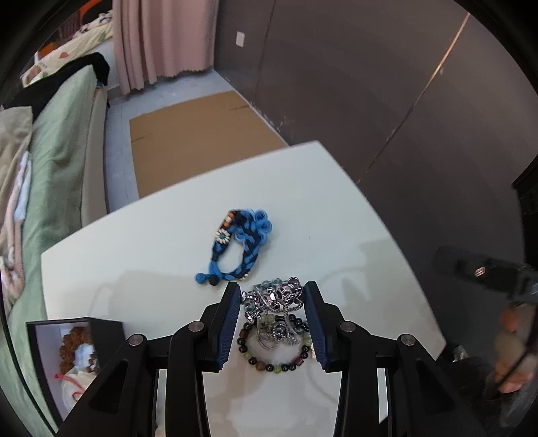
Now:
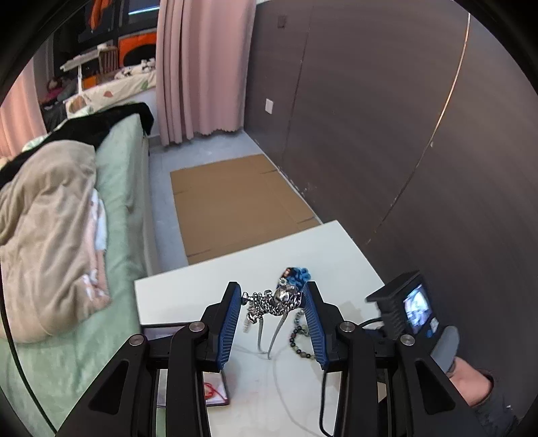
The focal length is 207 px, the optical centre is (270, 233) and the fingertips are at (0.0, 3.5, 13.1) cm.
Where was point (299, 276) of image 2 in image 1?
[252, 223]
